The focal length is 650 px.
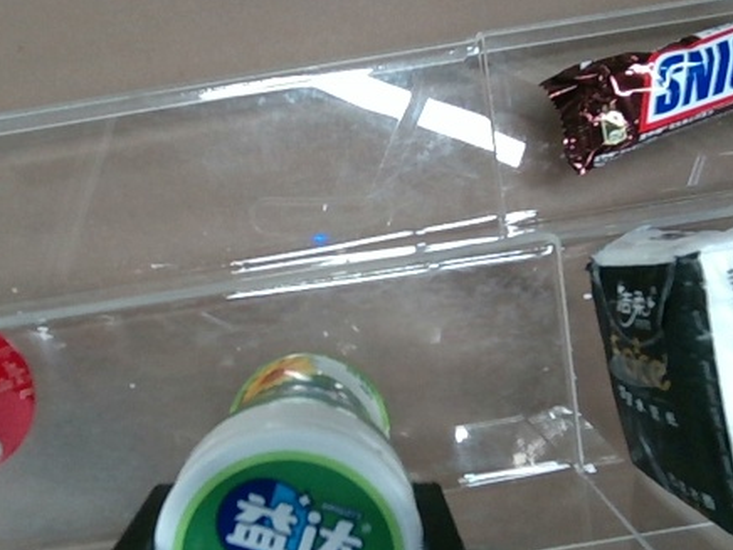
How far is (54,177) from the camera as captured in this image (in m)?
0.283

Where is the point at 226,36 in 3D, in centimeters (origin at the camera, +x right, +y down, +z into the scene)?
(-6.2, -10.5, 28.5)

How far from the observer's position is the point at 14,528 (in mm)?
284

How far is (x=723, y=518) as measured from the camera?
6.46 inches

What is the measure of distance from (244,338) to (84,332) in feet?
0.233

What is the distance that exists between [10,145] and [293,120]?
12.6 cm

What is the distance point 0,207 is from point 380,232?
17.0 cm

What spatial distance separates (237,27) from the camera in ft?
0.934

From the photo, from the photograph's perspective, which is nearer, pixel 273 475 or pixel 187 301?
pixel 273 475

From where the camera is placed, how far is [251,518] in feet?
0.401

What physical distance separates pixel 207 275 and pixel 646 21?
225mm

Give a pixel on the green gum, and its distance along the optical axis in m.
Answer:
(291, 549), 0.123 m

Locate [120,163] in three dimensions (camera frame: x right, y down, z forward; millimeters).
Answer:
(-110, -49, 284)

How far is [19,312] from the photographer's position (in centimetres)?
28.4

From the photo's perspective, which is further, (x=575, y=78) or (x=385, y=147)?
(x=385, y=147)

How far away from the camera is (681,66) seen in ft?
0.800

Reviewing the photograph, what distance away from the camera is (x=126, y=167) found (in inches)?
11.19

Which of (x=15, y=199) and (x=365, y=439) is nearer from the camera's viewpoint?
(x=365, y=439)
